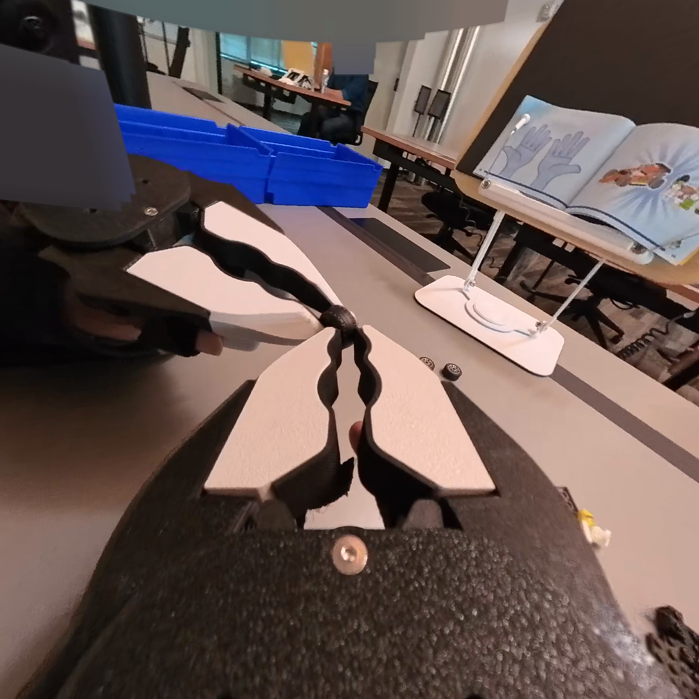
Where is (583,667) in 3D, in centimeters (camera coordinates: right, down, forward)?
(3.1, 4.2, 3.9)

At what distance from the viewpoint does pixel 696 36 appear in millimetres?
297

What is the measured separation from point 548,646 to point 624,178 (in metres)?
0.437

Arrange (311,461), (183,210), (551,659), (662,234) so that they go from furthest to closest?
1. (662,234)
2. (183,210)
3. (311,461)
4. (551,659)

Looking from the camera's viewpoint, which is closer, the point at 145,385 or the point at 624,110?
the point at 145,385

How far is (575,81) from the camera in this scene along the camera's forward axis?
353 mm

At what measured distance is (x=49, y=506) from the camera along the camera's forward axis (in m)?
0.176

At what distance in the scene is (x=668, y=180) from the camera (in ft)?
0.956

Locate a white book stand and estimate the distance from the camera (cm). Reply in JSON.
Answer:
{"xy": [492, 329], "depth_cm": 44.9}

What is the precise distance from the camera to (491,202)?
414 millimetres

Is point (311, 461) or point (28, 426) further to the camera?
point (28, 426)

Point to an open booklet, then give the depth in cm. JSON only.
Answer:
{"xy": [605, 177], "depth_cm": 32.5}

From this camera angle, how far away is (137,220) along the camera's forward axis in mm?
136

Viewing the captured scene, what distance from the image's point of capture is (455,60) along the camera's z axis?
4.174 m

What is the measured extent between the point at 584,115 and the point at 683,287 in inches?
49.66

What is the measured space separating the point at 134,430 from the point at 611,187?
0.512 meters

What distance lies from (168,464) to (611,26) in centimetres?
58.8

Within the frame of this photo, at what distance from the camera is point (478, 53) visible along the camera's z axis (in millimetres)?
3968

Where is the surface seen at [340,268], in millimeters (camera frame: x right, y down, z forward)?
(-16, -137, 495)
